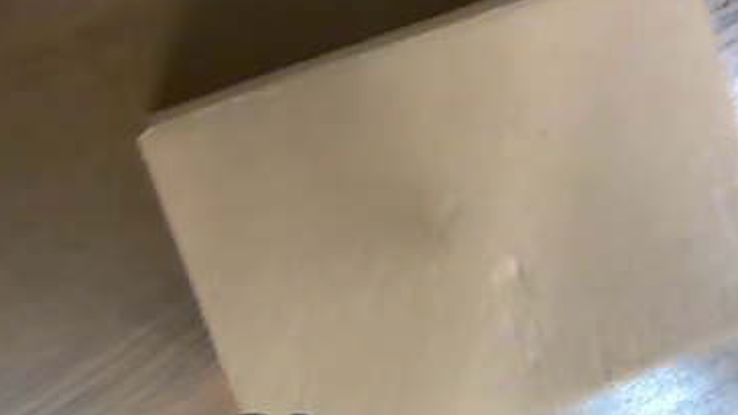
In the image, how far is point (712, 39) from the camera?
0.24 meters

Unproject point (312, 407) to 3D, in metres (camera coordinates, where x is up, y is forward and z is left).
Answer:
(-0.067, 0.221, 0.020)

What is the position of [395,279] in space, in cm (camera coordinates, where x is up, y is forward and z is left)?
(-2.4, 22.3, -0.8)

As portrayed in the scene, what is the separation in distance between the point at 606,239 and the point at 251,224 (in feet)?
0.41

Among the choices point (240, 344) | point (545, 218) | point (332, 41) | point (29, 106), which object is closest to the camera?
point (240, 344)

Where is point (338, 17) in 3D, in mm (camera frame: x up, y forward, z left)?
(89, 309, 15)

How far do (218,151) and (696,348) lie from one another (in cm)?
18.9

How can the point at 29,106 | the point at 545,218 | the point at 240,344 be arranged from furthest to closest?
the point at 29,106, the point at 545,218, the point at 240,344

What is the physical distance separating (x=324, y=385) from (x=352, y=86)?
9.9 cm

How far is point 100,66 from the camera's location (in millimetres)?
284

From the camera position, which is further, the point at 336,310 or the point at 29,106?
the point at 29,106

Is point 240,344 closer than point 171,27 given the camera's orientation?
Yes

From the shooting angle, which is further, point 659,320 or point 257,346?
point 659,320

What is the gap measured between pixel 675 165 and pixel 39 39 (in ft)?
0.85

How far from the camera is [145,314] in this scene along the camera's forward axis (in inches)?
12.16

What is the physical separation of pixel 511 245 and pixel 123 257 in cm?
17.8

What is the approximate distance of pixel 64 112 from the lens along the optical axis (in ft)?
0.93

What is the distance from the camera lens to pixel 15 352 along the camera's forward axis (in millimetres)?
295

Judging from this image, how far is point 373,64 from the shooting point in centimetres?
21.3

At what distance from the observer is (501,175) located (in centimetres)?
22.8

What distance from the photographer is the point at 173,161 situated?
0.663 feet

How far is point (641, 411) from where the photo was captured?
15.79 inches

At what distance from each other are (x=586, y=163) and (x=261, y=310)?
12.1 centimetres
